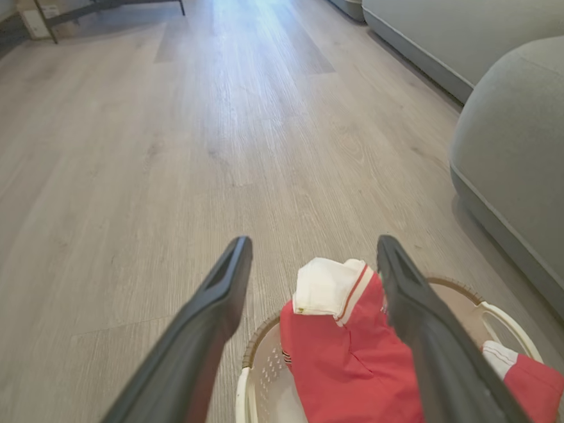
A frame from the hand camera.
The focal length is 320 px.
Which is closest to the camera between point (388, 77) and point (56, 146)? Answer in JSON.
Answer: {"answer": "point (56, 146)"}
34 centimeters — is point (504, 197) closer than that to the camera? Answer in JSON.
Answer: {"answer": false}
How far is point (366, 27) from me, looking through this camera (centimetres)? Answer in JSON.
Answer: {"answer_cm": 156.3}
What's the distance from my viewpoint to point (453, 91) (centimetres)? Answer in JSON.
Answer: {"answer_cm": 91.4}
